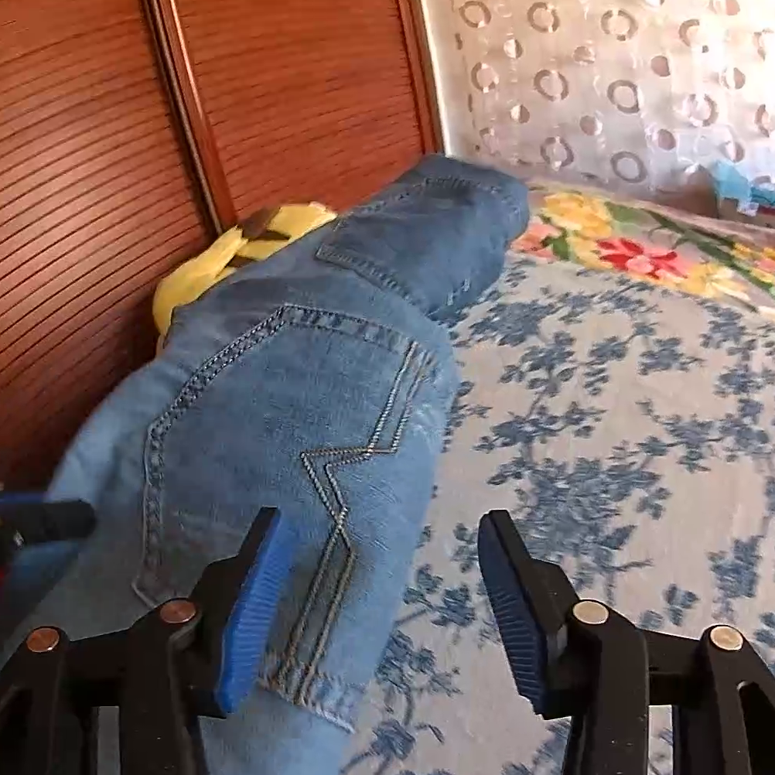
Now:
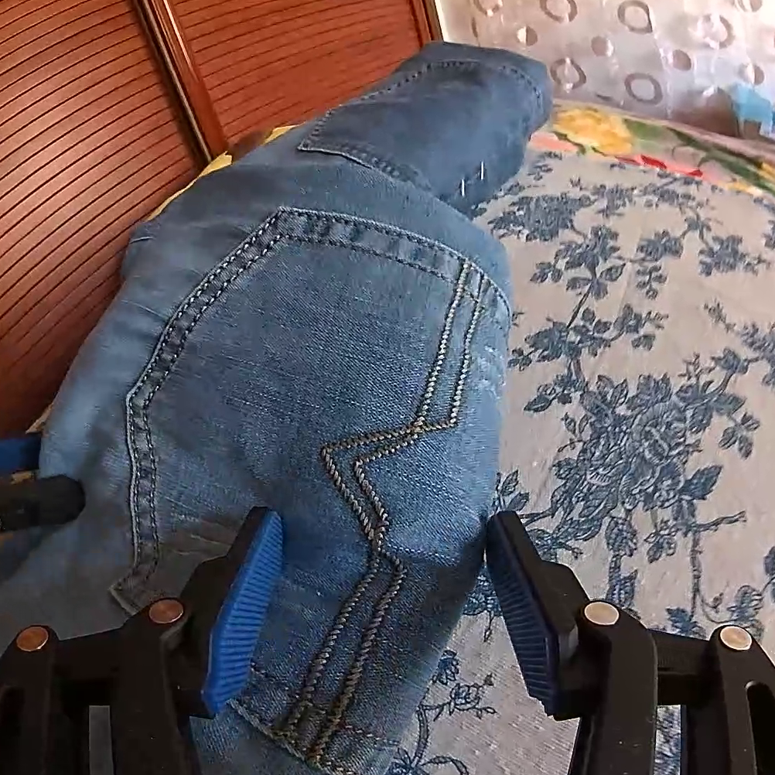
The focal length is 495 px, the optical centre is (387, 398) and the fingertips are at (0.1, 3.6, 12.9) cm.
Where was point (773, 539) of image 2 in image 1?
[673, 578]
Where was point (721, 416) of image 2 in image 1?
[639, 489]
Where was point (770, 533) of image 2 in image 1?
[671, 574]
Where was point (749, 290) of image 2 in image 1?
[679, 386]
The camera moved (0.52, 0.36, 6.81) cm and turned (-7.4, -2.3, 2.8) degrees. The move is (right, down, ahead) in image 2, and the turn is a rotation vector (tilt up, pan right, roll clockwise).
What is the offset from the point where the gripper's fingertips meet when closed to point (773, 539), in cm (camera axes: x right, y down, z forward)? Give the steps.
In image 1: (673, 578)
Lens distortion: too large to triangulate
Depth ≈ 15.0 cm
Right of the camera ≈ 15.8 cm
Down from the camera ≈ 5.8 cm
From the fingertips = (right, down, depth) - fingertips = (15.8, 5.8, 15.0) - (0.1, 3.6, 12.9) = (15.7, 2.2, 2.1) cm
Between the fingers? no
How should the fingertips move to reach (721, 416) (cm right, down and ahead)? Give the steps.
In image 1: (639, 489)
Lens distortion: too large to triangulate
Depth ≈ 19.3 cm
Right of the camera ≈ 15.6 cm
Down from the camera ≈ 0.8 cm
From the fingertips = (right, down, depth) - fingertips = (15.6, 0.8, 19.3) - (0.1, 3.6, 12.9) = (15.5, -2.8, 6.4) cm
Between the fingers? no
